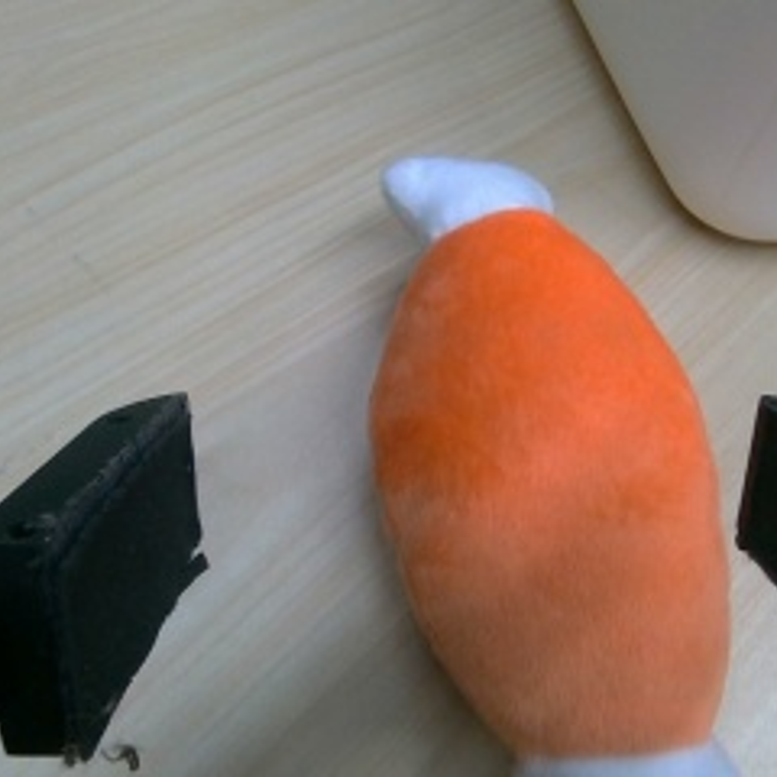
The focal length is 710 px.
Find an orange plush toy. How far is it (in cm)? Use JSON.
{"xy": [548, 477], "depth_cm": 13.5}
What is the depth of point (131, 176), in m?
0.229
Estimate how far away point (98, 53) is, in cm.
26.0
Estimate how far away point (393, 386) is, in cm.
15.8
